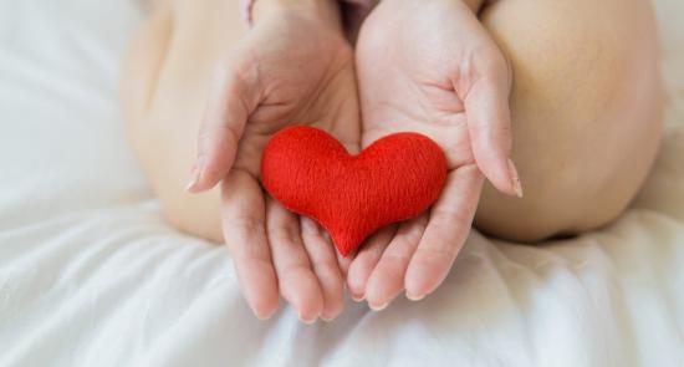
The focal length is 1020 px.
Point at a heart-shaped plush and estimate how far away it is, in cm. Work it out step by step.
Position in the image: (352, 181)
Endpoints: (261, 176), (443, 185)
Span in the image = √((443 - 261)² + (185 - 176)²) = 182 px
True span ≈ 9.8 cm
Distance = focal length × true span / span in the image = 1020 × 9.8 / 182 = 54.9 cm
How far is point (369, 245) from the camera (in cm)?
54.5
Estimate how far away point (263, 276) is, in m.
0.516
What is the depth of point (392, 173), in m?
0.545
